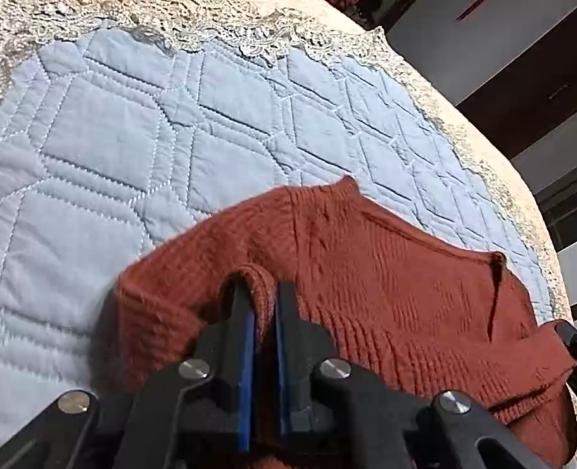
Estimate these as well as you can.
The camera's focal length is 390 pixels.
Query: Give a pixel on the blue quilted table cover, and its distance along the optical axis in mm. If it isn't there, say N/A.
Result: column 115, row 160, 140 mm
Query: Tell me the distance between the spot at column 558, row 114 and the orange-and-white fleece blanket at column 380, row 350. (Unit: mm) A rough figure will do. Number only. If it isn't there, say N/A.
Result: N/A
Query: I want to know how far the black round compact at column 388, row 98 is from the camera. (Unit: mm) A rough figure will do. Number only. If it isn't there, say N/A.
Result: N/A
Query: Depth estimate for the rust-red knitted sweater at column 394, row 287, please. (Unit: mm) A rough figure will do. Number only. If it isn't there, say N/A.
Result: 207
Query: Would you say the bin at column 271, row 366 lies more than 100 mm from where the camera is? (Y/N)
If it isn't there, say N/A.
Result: N/A
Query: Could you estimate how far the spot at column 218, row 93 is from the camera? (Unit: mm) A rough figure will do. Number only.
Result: 196
